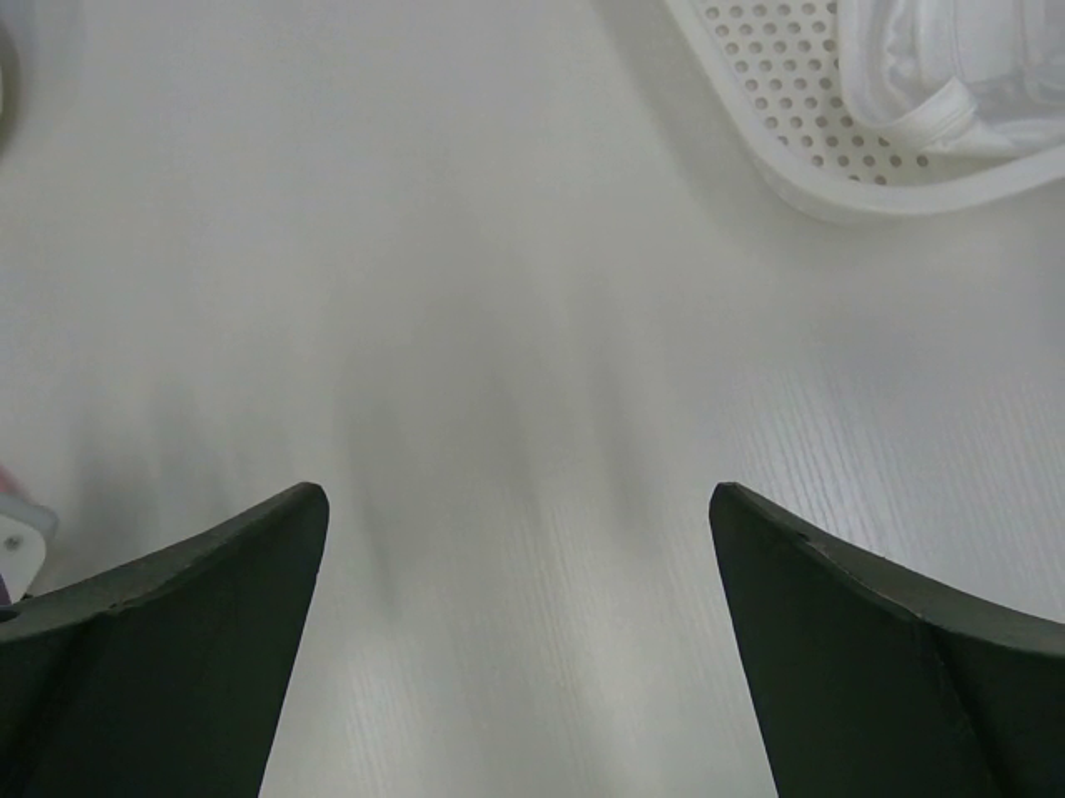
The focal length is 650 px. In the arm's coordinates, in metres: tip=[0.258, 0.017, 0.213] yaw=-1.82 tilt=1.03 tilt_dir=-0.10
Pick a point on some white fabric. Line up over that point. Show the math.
White fabric: pixel (995, 87)
Going straight down, the gripper lands at: (612, 494)
Error right in the image ≈ 0.187 m
Error up in the image ≈ 0.191 m
Image right, in the arm's axes = (cos(yaw), sin(yaw)) = (cos(-1.82), sin(-1.82)) = (-0.247, -0.969)
Image up, in the arm's axes = (-sin(yaw), cos(yaw)) = (0.969, -0.247)
Move = error right · image right + error up · image up = 0.187 · (-0.247, -0.969) + 0.191 · (0.969, -0.247) = (0.139, -0.228) m
Goal = tip + move = (0.258, 0.017) + (0.139, -0.228) = (0.397, -0.211) m
Length of the move = √(0.139² + (-0.228)²) = 0.267 m
Lined up before the move (within 0.02 m)? 0.267 ≥ 0.02, so no
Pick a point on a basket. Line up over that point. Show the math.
Basket: pixel (767, 54)
Going straight down, the gripper lands at: (612, 494)
Error right in the image ≈ 0.087 m
Error up in the image ≈ 0.231 m
Image right, in the arm's axes = (cos(yaw), sin(yaw)) = (cos(-1.82), sin(-1.82)) = (-0.247, -0.969)
Image up, in the arm's axes = (-sin(yaw), cos(yaw)) = (0.969, -0.247)
Move = error right · image right + error up · image up = 0.087 · (-0.247, -0.969) + 0.231 · (0.969, -0.247) = (0.202, -0.141) m
Goal = tip + move = (0.258, 0.017) + (0.202, -0.141) = (0.460, -0.124) m
Length of the move = √(0.202² + (-0.141)²) = 0.246 m
Lined up before the move (within 0.02 m)? 0.246 ≥ 0.02, so no
